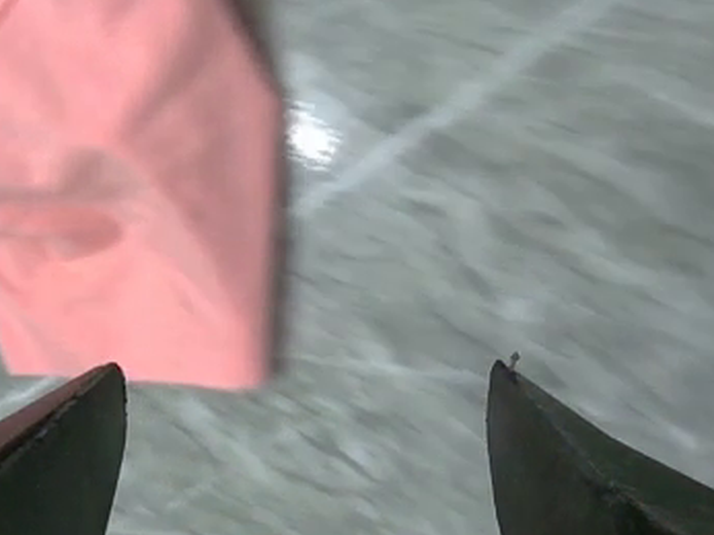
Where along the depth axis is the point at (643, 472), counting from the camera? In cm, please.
10
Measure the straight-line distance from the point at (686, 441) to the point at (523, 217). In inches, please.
4
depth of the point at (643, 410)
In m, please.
0.27
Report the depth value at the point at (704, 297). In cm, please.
26
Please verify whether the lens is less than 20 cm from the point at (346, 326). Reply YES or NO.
NO
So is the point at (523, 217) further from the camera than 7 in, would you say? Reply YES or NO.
YES
